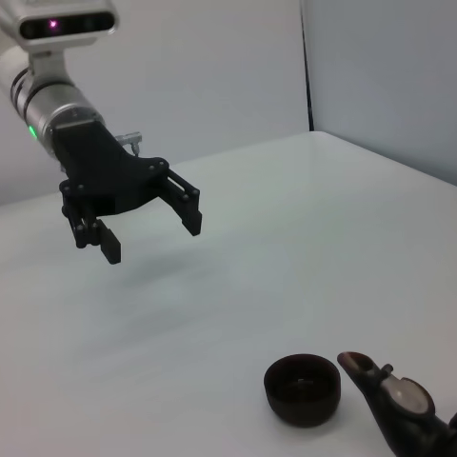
Query: Measure the width of the teacup from the image. No need to be exact.
Result: approximately 49 mm
Query: How far back from the lens is the teacup? No need to be exact.
Result: approximately 399 mm
